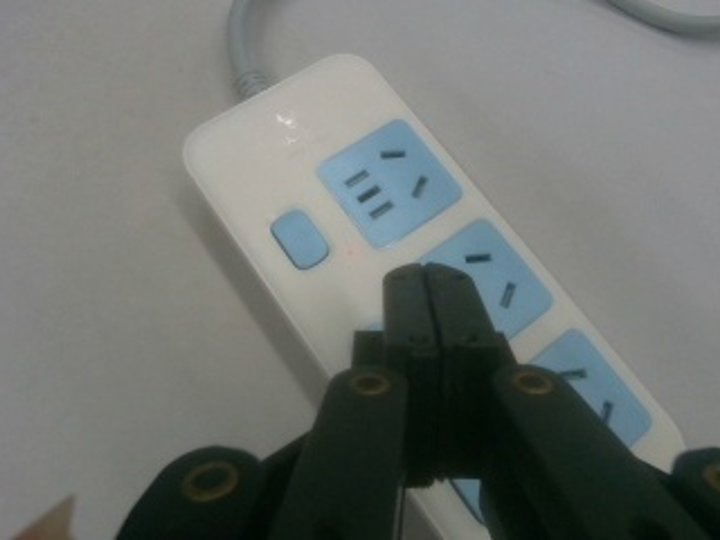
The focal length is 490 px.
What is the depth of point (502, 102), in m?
0.196
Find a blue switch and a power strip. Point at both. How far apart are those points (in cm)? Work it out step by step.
Blue switch: at (300, 239), depth: about 14.1 cm
Power strip: at (358, 275), depth: about 14.0 cm
Gap across the image: about 2.0 cm
Depth gap = 14.1 - 14.0 = 0.1 cm
Straight-line distance = sqrt(gap across the image^2 + depth gap^2) = sqrt(2.0^2 + 0.1^2) = 2.0 cm
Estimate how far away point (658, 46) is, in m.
0.211
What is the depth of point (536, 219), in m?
0.182
